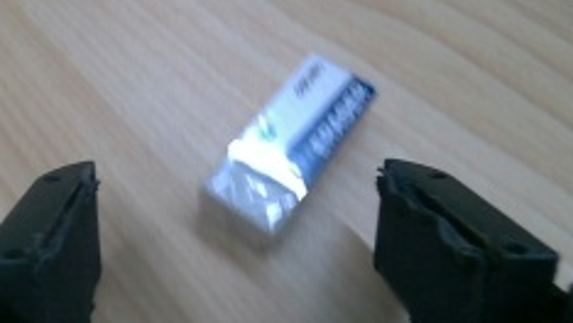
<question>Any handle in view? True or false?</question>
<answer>false</answer>
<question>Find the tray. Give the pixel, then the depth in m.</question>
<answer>tray not visible</answer>
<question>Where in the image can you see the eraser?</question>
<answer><290, 148></answer>
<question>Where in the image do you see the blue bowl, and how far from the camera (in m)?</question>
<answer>not in this picture</answer>
